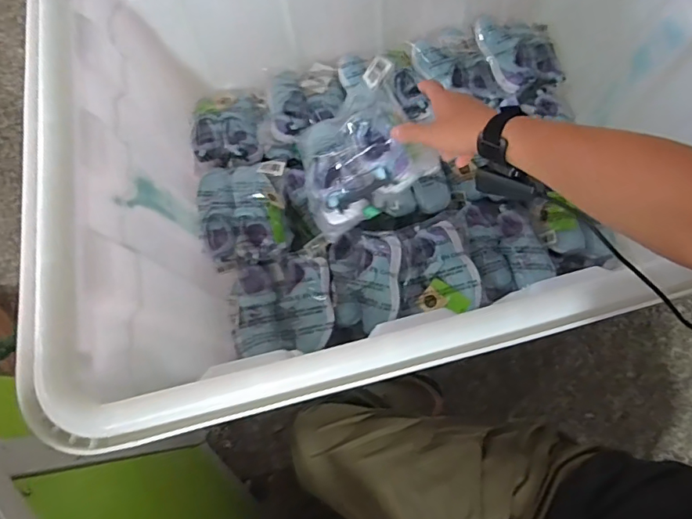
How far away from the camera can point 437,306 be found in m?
0.924

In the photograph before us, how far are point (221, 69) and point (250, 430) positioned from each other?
2.590 ft

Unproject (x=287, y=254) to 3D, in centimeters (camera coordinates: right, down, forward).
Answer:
(-11.0, -1.4, 95.0)

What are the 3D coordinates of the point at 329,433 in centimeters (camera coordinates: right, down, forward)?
(-1.7, 20.5, 62.2)

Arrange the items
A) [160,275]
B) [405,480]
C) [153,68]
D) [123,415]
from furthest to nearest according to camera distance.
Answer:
[153,68] → [160,275] → [405,480] → [123,415]

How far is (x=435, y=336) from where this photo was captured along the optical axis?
0.530 meters

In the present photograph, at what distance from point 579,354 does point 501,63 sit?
2.267ft

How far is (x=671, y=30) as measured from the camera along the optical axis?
2.234 ft

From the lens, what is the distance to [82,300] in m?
0.572

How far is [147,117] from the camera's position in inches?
33.83

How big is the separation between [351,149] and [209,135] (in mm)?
458

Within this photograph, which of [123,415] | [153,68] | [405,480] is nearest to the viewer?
[123,415]

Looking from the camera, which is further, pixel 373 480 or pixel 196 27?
pixel 196 27

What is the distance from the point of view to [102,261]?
2.011 feet

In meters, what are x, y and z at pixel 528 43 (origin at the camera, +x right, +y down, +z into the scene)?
(0.380, -0.451, 0.953)

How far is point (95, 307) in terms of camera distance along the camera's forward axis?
59.2cm

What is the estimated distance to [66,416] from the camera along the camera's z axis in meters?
0.508

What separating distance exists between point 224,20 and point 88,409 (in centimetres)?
71.8

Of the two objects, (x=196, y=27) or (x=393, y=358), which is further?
(x=196, y=27)

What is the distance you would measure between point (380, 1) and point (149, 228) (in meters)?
0.612

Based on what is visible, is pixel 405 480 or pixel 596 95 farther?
pixel 596 95

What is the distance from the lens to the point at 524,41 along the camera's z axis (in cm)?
95.2

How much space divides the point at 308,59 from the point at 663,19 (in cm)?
65.7
